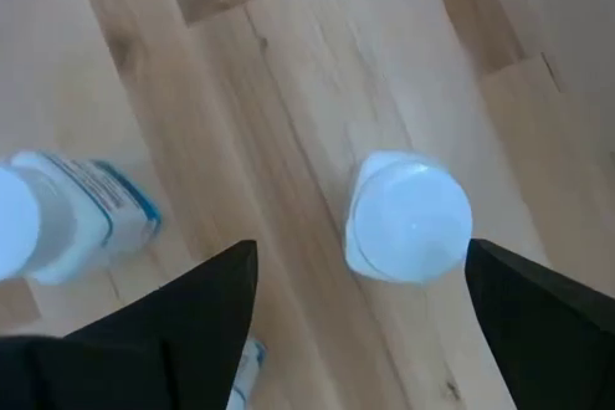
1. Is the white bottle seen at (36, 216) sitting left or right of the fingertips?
left
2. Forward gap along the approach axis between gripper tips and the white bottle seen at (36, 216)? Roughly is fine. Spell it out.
twenty-five millimetres
